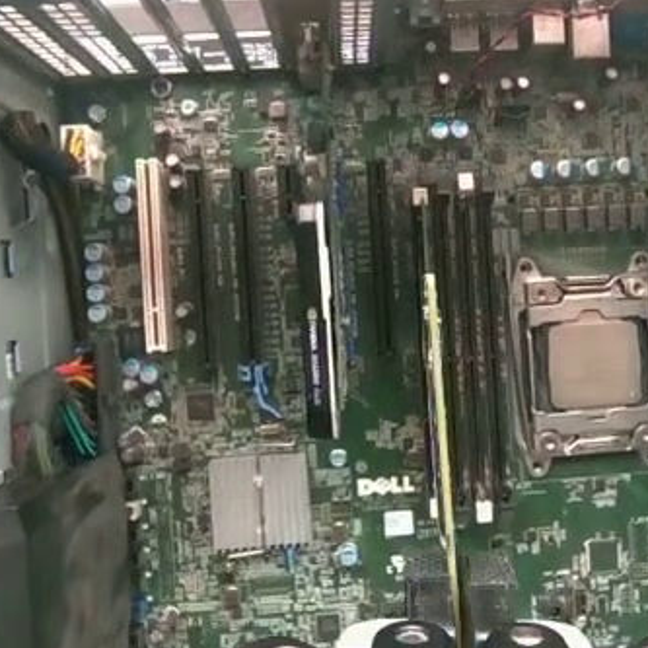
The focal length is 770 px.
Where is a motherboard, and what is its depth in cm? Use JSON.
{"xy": [545, 209], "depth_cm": 35.9}
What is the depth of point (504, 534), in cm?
36.2
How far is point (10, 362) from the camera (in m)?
0.292
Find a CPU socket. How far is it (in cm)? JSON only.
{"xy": [592, 366], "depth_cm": 35.9}
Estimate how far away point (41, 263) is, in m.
0.322
